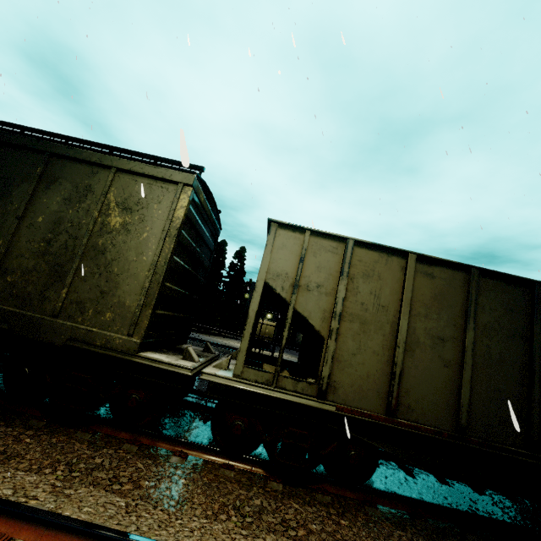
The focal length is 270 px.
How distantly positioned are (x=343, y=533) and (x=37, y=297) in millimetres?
5999

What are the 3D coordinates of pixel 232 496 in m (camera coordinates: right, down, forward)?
(-0.54, 3.22, 3.85)

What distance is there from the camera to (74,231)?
495 centimetres

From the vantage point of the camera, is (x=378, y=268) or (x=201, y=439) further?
(x=201, y=439)

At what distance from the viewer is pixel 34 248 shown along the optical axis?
16.0 feet

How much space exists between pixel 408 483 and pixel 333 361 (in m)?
3.59

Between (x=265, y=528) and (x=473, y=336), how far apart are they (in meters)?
4.35

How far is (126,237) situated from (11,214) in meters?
2.20

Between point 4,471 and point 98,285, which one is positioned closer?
point 4,471

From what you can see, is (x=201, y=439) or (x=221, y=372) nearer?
(x=221, y=372)

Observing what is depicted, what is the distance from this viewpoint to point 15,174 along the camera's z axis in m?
5.16

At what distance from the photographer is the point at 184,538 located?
2.95 metres

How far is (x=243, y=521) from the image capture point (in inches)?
139

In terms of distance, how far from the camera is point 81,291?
15.5 feet

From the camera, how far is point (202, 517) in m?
3.42

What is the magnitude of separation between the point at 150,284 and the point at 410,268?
4642mm

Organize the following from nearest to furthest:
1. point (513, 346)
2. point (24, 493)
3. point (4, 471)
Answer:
1. point (24, 493)
2. point (4, 471)
3. point (513, 346)

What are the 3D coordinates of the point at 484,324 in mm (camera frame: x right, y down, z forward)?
(3788, 949, 4781)

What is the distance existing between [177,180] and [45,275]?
2.87 meters

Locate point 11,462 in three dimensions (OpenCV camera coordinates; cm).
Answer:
(-339, 252, 354)

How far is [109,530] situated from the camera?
8.34 ft

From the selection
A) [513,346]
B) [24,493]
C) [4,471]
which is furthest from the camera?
[513,346]

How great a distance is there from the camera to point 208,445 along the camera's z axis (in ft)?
15.2
